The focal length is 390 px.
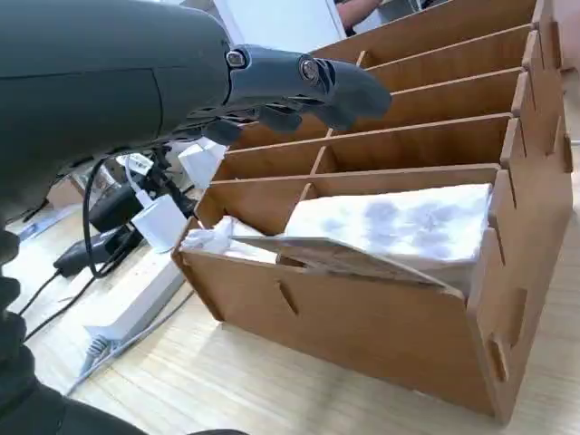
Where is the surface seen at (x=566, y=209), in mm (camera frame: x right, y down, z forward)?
(158, -4, 220)

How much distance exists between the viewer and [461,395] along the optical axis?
16.2 cm

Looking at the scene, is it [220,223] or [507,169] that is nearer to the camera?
[507,169]

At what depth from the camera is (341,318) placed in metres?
0.175

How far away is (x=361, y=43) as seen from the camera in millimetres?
242

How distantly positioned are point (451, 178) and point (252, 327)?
0.518ft

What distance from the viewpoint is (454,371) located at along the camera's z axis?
0.152 meters

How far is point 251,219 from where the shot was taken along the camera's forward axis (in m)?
0.262

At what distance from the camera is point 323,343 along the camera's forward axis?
203 mm

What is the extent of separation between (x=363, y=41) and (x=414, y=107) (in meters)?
0.069

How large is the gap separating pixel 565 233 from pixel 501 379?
0.117 metres

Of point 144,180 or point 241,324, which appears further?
point 144,180

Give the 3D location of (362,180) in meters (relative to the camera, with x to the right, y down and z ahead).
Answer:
(0.034, -0.017, 0.186)

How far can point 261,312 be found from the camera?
22.3 cm

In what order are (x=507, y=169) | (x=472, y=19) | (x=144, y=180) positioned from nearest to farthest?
(x=507, y=169)
(x=472, y=19)
(x=144, y=180)

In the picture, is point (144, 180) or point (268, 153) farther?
point (144, 180)

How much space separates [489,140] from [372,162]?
0.059m

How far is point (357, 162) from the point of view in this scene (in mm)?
212

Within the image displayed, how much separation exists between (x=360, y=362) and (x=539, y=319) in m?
0.089

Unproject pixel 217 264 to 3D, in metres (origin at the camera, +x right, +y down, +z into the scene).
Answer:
(-0.040, 0.026, 0.214)

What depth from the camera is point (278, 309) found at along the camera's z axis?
206 mm

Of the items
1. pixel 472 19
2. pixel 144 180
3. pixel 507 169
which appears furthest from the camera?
pixel 144 180
